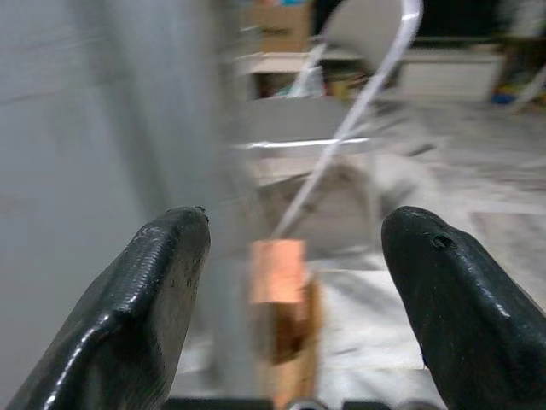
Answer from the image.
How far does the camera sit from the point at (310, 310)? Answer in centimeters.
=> 94.2 cm.
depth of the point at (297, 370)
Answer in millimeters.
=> 832 mm.
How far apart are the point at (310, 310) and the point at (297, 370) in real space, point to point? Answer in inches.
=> 6.4 in.
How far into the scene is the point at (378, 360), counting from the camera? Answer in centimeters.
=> 87.3 cm.
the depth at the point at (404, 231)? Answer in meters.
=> 0.089 m.
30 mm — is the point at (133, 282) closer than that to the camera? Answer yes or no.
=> No.
